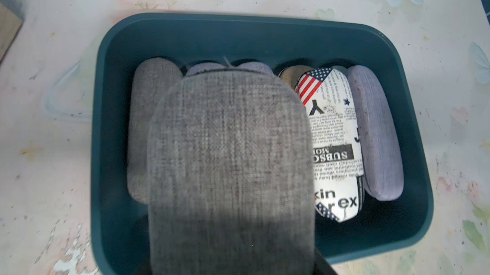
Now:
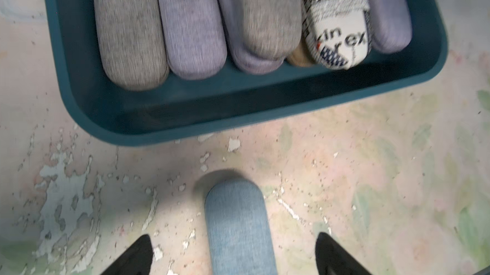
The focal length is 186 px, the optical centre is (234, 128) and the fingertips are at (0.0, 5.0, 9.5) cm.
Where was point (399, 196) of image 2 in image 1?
out of view
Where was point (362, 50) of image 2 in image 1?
[353, 211]
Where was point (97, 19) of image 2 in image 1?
[130, 142]
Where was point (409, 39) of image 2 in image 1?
[401, 192]
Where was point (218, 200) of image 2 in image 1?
out of view
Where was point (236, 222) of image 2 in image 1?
out of view
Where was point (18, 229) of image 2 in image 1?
out of view
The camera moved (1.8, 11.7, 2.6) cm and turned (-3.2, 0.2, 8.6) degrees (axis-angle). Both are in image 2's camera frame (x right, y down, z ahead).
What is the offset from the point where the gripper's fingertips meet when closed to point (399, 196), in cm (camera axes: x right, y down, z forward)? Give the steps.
Match in image 1: out of view, so can't triangulate
Depth by eye ≈ 23.4 cm
Right of the camera ≈ 20.9 cm
Down from the camera ≈ 8.1 cm
Offset = (right, down, depth) − fingertips = (20.9, 8.1, 23.4) − (0.0, 5.0, 9.5) = (20.9, 3.1, 13.9) cm
Between the fingers? no
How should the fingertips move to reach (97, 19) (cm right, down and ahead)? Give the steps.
Match in image 1: (130, 142)
Lens distortion: small
Without the rotation = (130, 142) rotated by (3.2, -0.2, -8.6) degrees = (132, 147)
Shift in y = 147 − 19 = 128 px
Pixels from centre = 147 − 128 = 19 px
Depth = (focal length × move down − pixels from centre × move ahead) ÷ shift = (186 × 11.7 − 19 × 2.6) ÷ 128 = (2176.2 − 49.4) ÷ 128 = 2126.8 ÷ 128 = 16.6 cm
Right of the camera ≈ -12.2 cm
Down from the camera ≈ -9.2 cm
Offset = (right, down, depth) − fingertips = (-12.2, -9.2, 16.6) − (0.0, 5.0, 9.5) = (-12.2, -14.2, 7.1) cm
Between the fingers? no
